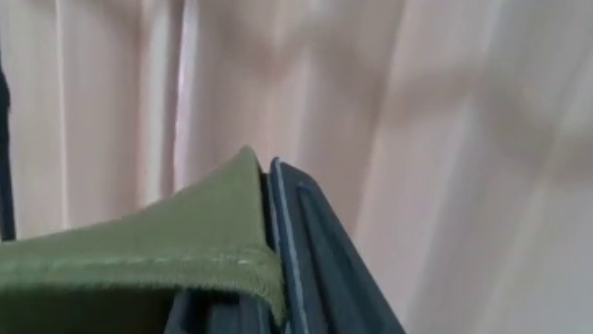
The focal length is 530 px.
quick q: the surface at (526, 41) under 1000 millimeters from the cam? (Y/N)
Y
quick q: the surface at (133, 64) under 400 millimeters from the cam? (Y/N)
N
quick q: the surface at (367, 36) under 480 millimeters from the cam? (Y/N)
N
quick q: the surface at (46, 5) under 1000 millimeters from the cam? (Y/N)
Y
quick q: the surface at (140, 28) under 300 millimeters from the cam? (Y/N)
N
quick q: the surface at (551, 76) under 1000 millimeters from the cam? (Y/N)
Y
